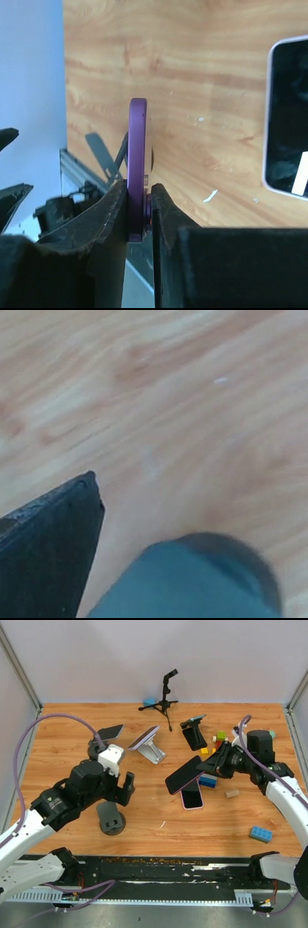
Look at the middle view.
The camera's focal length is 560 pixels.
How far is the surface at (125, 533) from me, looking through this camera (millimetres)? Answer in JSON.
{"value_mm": 364}
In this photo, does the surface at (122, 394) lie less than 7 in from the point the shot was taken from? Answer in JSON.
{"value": false}
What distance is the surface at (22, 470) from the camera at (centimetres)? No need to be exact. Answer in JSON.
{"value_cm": 38}
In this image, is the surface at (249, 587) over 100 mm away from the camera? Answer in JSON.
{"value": true}
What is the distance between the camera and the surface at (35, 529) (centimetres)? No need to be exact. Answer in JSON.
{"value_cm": 11}
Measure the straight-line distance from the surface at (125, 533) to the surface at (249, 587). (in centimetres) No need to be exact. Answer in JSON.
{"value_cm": 8}
